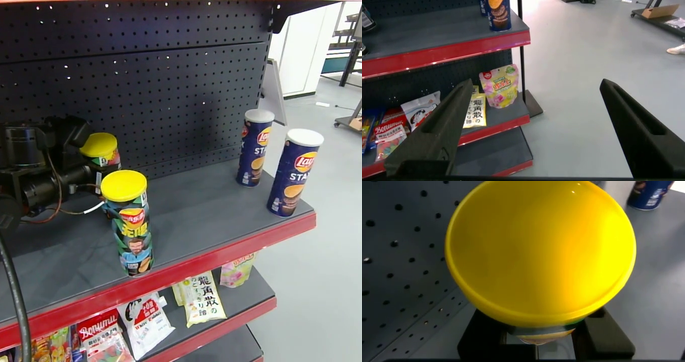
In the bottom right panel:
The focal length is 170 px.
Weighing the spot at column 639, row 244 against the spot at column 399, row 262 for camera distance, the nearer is the spot at column 399, row 262.
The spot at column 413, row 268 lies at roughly 0.205 m from the camera.
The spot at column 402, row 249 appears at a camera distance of 0.186 m.
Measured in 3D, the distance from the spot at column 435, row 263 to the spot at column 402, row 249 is 0.043 m.
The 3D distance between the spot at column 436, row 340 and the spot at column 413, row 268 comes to 0.135 m.
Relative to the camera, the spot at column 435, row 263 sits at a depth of 0.224 m.
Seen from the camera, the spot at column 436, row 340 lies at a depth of 0.271 m.
